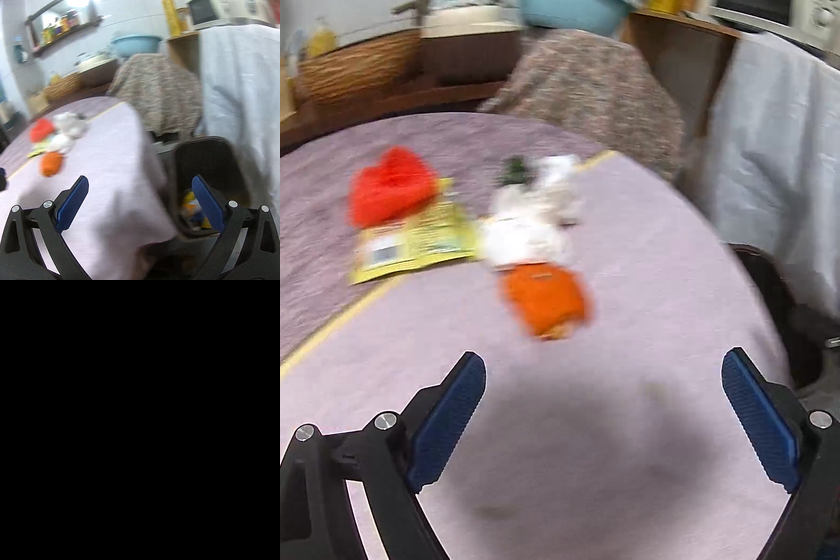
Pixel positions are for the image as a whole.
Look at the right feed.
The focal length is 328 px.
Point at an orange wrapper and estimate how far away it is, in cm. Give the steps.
Position in the image: (547, 298)
Opposite edges: (528, 264), (565, 329)
Size in pixels = √((565 − 528)² + (329 − 264)²) = 75 px
Real size ≈ 5.1 cm
Depth = focal length × real size ÷ size in pixels = 328 × 5.1 ÷ 75 = 22.3 cm
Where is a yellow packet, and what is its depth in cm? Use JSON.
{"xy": [416, 242], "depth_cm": 22.9}
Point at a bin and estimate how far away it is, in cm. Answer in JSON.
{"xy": [763, 269], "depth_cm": 56.0}
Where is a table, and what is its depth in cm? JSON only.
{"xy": [630, 439], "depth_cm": 16.6}
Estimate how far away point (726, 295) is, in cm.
25.9
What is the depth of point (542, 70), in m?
0.656
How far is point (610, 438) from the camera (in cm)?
16.6
